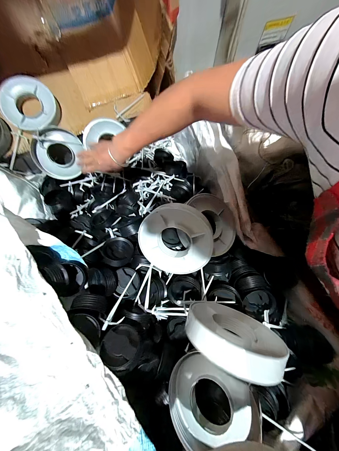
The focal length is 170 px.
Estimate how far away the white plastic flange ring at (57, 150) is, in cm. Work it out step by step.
Edges: (30, 148), (84, 148)
Actual span ≈ 17.7 cm
Apparent span = 84 - 30 = 54 px
Depth = focal length · actual span / apparent span = 170 · 17.7 / 54 = 55.7 cm
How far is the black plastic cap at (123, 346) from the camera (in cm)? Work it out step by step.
Edges: (119, 324), (119, 376)
Actual span ≈ 9.6 cm
Apparent span = 376 - 324 = 52 px
Depth = focal length · actual span / apparent span = 170 · 9.6 / 52 = 31.4 cm
